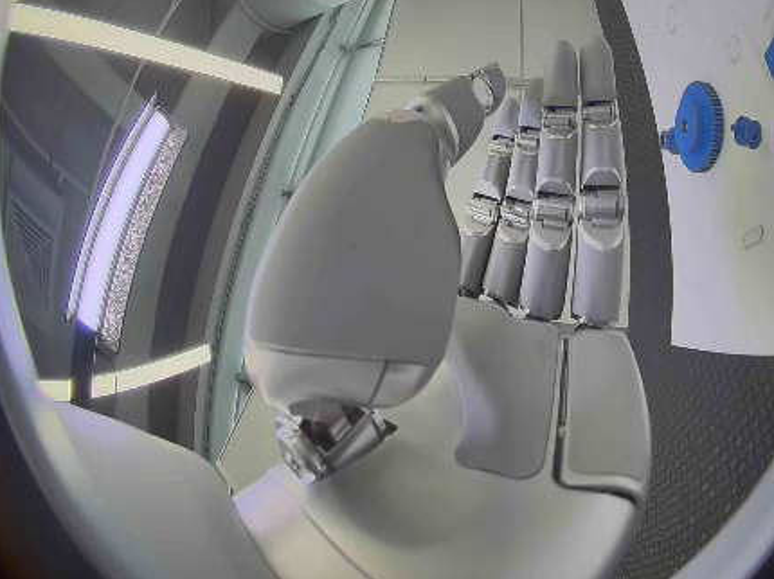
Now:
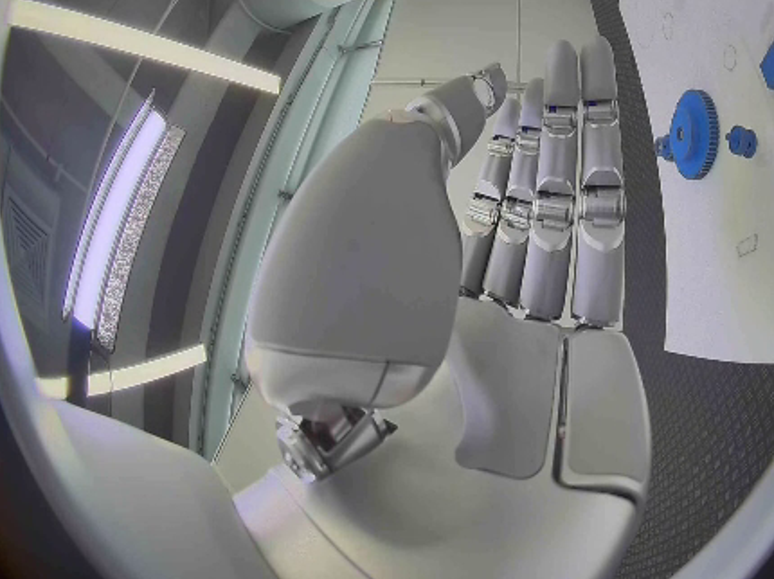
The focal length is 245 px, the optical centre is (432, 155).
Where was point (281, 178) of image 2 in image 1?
[285, 178]
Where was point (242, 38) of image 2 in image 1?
[244, 39]
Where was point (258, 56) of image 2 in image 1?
[260, 57]
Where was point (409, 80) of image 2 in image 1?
[411, 77]
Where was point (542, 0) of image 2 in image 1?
out of view
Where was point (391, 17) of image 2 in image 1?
[393, 15]
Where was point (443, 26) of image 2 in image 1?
[445, 23]
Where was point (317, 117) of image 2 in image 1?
[320, 117]
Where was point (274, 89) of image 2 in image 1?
[276, 89]
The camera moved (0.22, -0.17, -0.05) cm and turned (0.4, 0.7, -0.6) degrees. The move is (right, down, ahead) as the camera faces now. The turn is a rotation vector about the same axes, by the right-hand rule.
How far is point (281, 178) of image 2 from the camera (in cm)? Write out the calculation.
Same point in image 1: (285, 178)
Lens distortion: too large to triangulate
Estimated depth ≈ 155.7 cm
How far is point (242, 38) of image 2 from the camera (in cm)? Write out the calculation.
Same point in image 1: (244, 39)
Lens distortion: too large to triangulate
Estimated depth ≈ 139.2 cm
